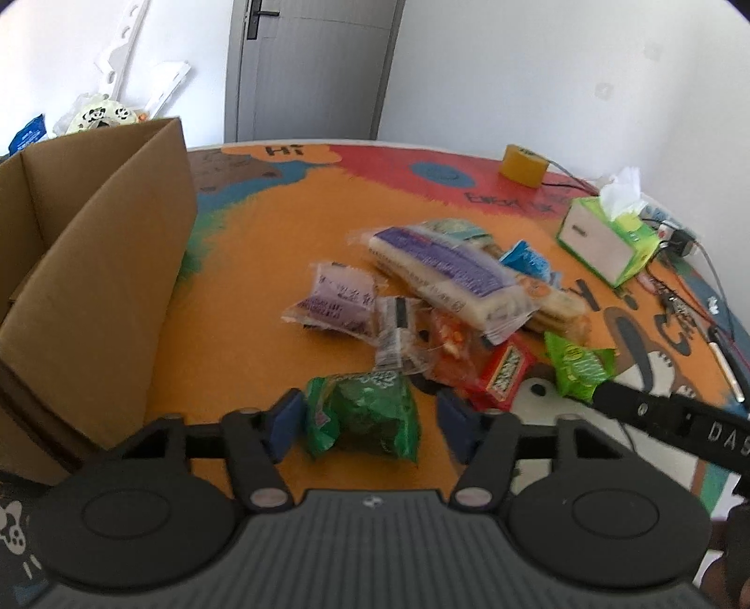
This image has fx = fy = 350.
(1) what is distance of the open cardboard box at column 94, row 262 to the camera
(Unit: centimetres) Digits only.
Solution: 8.8
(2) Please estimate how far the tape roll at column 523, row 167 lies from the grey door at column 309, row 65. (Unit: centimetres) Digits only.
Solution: 152.3
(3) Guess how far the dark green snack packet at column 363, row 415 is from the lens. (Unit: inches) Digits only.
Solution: 5.1
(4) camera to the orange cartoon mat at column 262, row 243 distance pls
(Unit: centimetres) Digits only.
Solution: 26.2
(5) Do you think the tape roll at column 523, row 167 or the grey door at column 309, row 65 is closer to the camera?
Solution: tape roll
